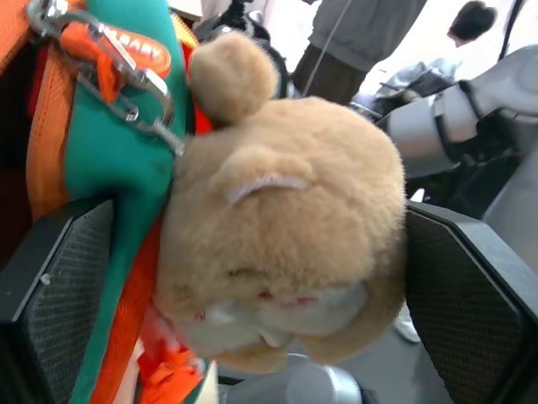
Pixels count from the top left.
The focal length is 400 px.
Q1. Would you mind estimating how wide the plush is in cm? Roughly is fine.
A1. 5 cm

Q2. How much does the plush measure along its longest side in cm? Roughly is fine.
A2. 8 cm

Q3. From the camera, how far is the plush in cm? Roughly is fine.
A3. 9 cm

